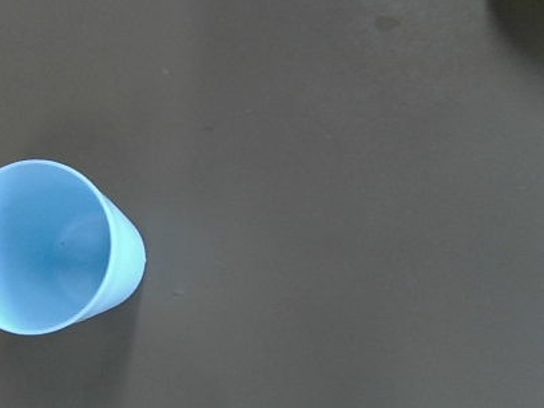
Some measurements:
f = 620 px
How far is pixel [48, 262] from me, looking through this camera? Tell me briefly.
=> I'd estimate 33.8 cm.
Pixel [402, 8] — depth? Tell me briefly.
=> Depth: 35.0 cm.
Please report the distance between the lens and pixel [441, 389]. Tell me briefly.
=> Approximately 31.4 cm.
